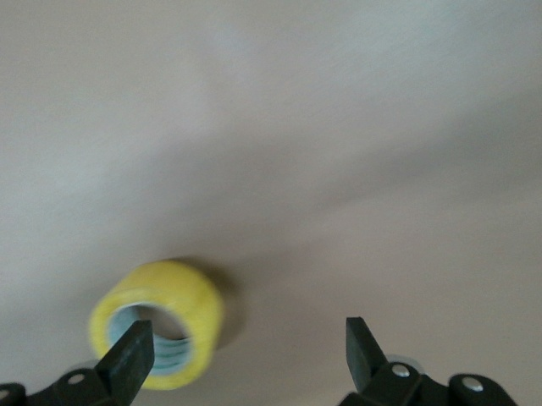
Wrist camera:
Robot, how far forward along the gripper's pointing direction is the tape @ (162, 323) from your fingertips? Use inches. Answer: Around 5.7 inches
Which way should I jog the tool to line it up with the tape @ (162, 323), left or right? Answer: Left
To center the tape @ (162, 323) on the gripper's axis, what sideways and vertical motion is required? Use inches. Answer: 3.7 inches to the left, 2.9 inches down
